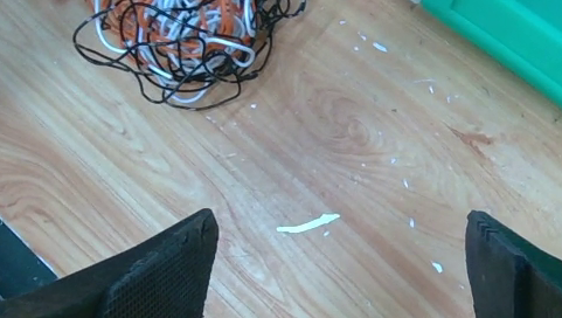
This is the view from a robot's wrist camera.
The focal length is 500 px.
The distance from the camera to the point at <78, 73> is 12.4in.
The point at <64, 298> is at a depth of 3.5in.
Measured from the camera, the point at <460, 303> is 9.7in away.
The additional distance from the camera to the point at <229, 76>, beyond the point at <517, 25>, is 2.7in.
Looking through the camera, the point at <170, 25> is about 10.2in away.
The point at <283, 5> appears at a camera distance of 11.7in.
